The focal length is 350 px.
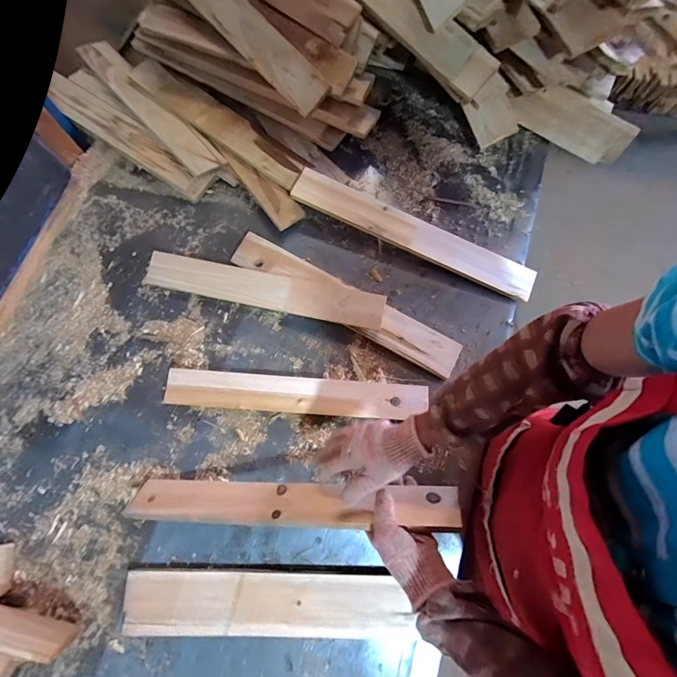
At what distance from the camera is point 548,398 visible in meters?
0.384

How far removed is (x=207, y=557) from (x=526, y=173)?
3.277ft

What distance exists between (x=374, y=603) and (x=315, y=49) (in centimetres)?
101.5

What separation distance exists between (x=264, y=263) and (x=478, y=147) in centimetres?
54.0

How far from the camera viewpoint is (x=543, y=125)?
0.779m

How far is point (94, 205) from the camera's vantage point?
2.423 feet

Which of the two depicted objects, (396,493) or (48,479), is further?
(48,479)

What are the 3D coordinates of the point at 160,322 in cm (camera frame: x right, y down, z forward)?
(-35.6, -3.2, 68.5)

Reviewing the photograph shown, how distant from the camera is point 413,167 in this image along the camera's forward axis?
2.577ft

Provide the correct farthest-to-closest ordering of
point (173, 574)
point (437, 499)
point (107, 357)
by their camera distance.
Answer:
point (107, 357), point (173, 574), point (437, 499)

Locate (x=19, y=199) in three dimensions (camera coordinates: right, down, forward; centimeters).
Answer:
(-49.5, -21.6, 53.1)

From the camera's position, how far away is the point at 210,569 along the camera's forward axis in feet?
1.878

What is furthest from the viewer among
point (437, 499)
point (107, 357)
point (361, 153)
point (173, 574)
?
point (361, 153)

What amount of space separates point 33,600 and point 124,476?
0.224 m

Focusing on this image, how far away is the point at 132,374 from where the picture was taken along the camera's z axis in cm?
65.5

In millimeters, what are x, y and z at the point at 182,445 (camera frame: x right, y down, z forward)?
(-283, 194, 624)

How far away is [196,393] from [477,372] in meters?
0.484

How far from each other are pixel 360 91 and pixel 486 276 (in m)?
0.462

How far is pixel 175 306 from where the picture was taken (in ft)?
2.275

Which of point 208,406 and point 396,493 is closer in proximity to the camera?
point 396,493

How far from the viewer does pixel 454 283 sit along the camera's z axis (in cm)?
70.9

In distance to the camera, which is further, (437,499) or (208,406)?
(208,406)

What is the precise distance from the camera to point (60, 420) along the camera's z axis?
625mm
